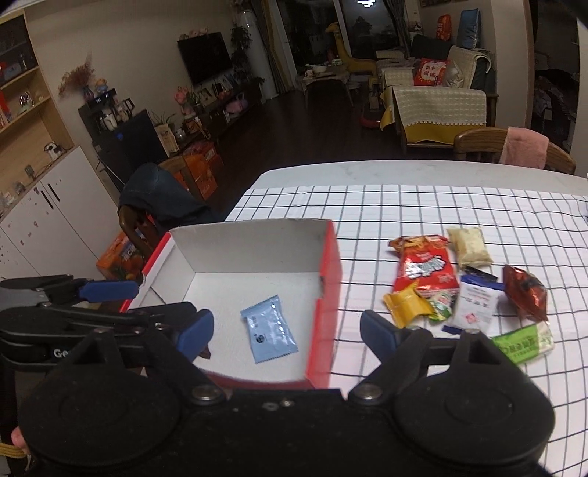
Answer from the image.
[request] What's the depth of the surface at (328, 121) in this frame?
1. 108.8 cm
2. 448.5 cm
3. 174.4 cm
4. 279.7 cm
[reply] 4
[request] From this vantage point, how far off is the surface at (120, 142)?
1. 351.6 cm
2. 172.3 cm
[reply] 2
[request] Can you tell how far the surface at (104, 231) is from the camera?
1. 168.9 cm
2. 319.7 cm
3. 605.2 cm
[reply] 1
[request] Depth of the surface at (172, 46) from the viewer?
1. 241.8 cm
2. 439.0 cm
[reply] 1
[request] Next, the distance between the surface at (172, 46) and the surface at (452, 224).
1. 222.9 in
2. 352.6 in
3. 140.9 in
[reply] 3
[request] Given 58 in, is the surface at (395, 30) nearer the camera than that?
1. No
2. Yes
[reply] 1
